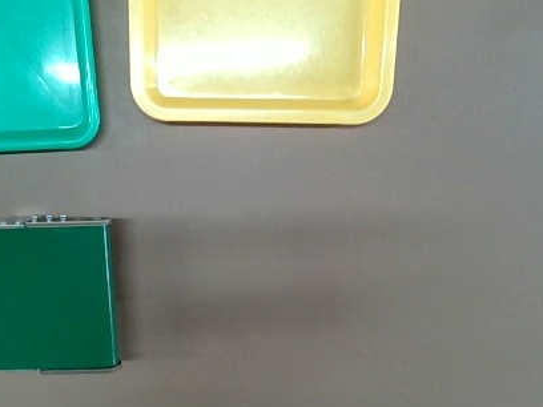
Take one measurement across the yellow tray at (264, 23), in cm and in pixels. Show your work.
Real size ≈ 26.5 cm
Edges: (131, 24), (397, 24)
Size in the image = 397 − 131 = 266 px
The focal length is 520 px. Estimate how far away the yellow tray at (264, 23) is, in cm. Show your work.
Depth = focal length × real size ÷ size in the image = 520 × 26.5 ÷ 266 = 51.8 cm
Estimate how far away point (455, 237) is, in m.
0.57
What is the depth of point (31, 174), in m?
0.56
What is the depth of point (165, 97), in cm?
53.7
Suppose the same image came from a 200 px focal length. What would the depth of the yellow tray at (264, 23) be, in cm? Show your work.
Depth = focal length × real size ÷ size in the image = 200 × 26.5 ÷ 266 = 19.9 cm
